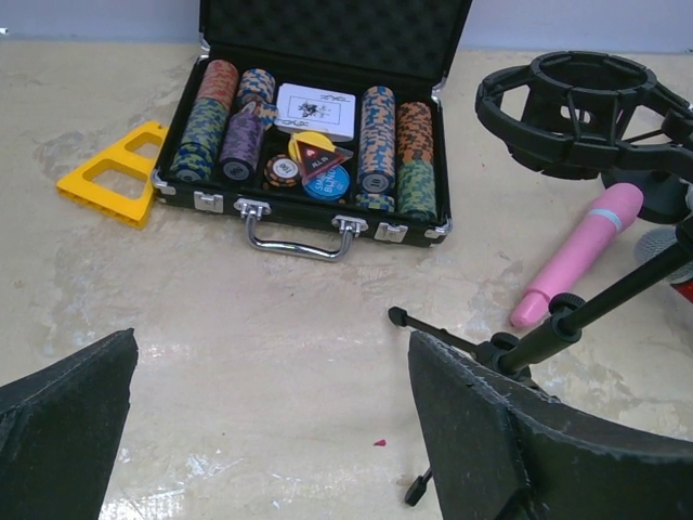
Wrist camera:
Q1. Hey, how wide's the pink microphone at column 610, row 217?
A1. 3 cm

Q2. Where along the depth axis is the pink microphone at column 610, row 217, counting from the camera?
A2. 49 cm

